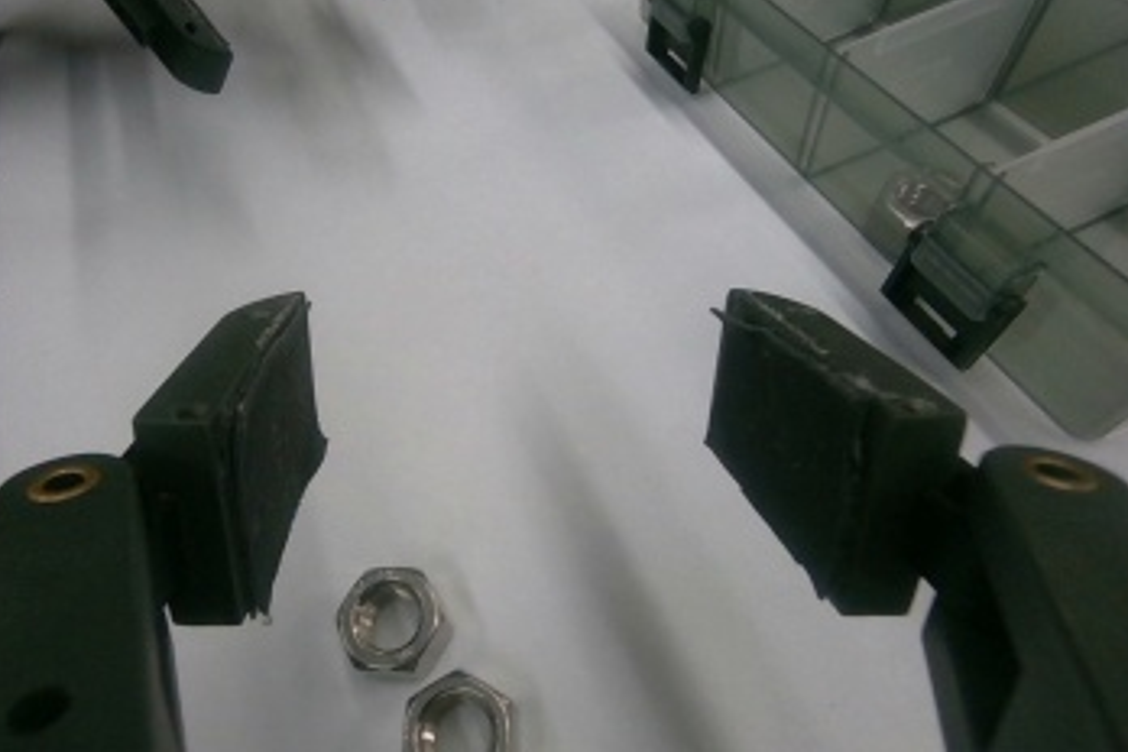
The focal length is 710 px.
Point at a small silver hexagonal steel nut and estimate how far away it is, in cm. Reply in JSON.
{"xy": [387, 585], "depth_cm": 15.0}
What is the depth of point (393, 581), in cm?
14.9
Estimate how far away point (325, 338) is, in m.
0.20
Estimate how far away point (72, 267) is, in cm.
23.6
